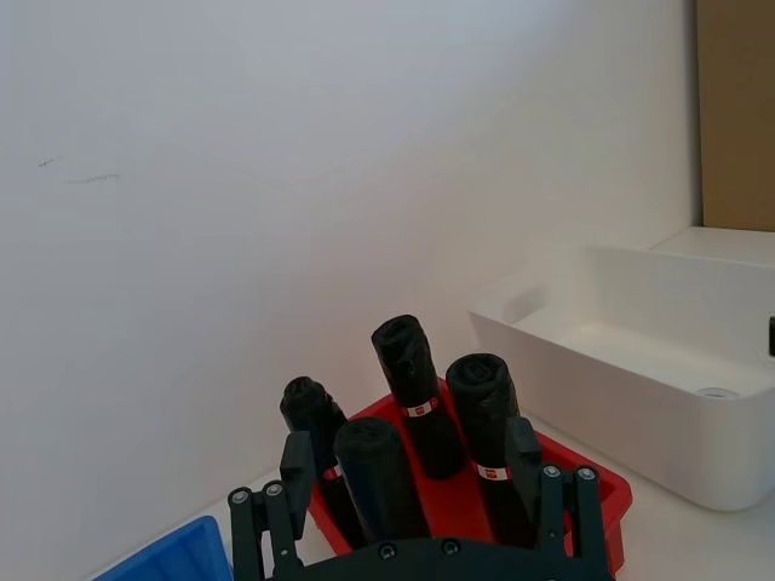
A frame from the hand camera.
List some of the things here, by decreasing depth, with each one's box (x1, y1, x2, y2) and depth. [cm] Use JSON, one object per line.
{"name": "brown cardboard box", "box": [696, 0, 775, 231], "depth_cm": 66.9}
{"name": "white plastic bin", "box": [470, 248, 775, 511], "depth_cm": 51.5}
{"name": "red plastic bin", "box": [309, 382, 632, 573], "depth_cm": 42.0}
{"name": "black plastic bag roll", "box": [372, 315, 465, 479], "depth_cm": 39.3}
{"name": "black plastic bag roll", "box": [280, 376, 366, 548], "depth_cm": 35.4}
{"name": "black plastic bag roll", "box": [446, 353, 534, 547], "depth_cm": 30.1}
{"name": "black plastic bag roll", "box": [334, 418, 430, 542], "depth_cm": 27.3}

